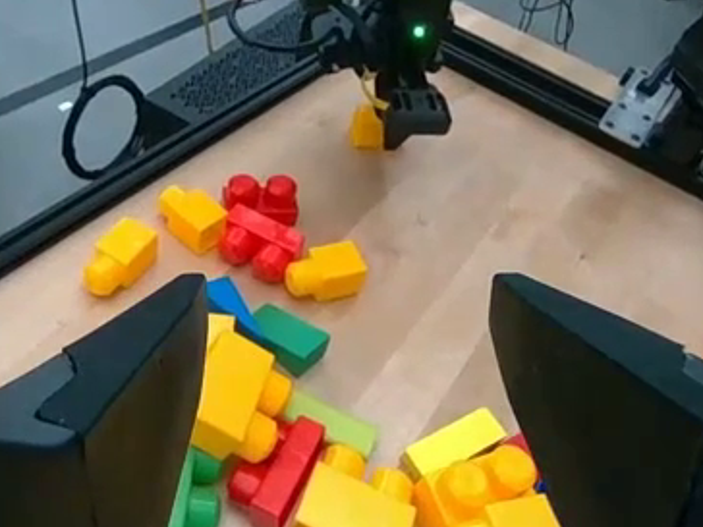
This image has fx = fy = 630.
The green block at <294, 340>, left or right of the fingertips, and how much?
Left 0.7cm.
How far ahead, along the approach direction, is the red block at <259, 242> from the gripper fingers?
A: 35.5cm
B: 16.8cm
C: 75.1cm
A
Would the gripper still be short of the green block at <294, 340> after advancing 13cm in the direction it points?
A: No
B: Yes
B
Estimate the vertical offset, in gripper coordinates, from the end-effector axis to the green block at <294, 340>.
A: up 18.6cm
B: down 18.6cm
B
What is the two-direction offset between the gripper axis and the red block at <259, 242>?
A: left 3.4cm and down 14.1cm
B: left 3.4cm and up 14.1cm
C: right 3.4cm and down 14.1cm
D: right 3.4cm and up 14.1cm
A
